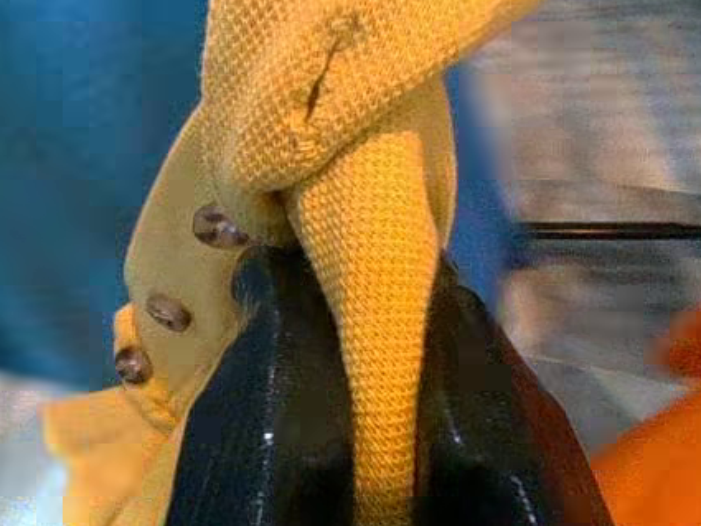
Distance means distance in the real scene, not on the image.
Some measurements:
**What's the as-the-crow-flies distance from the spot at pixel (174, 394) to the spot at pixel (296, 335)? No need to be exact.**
About 76 mm

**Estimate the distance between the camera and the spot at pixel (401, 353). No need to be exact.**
About 66 mm

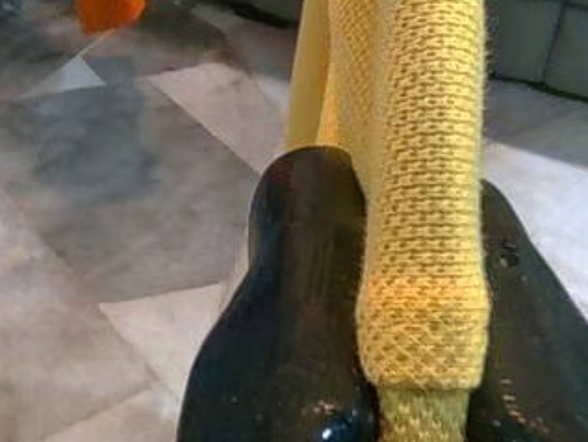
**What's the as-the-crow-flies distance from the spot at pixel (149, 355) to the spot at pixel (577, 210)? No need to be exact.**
About 649 mm

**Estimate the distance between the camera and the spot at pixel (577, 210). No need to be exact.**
About 1103 mm

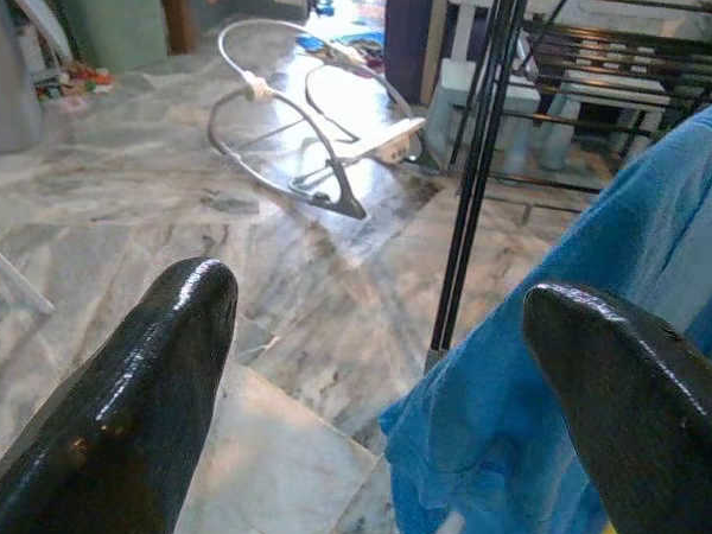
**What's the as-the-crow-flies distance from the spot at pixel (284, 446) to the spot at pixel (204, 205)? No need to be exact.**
About 751 mm

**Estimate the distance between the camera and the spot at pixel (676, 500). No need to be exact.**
About 62 mm

